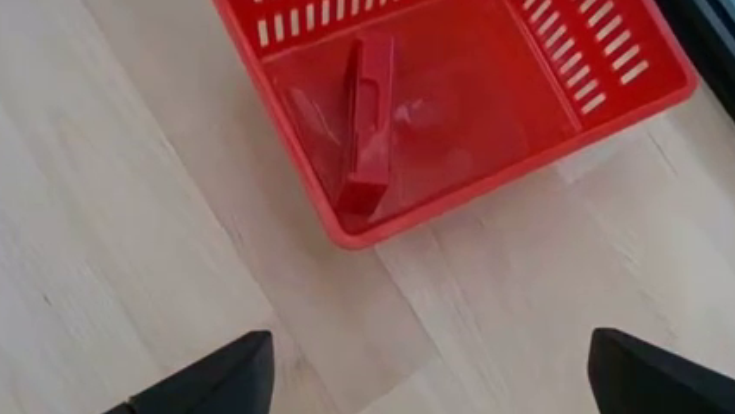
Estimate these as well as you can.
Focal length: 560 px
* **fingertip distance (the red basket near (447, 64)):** 7 inches.
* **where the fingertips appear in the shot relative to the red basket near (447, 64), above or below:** Below.
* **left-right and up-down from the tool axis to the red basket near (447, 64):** 1 inch to the right / 2 inches up.
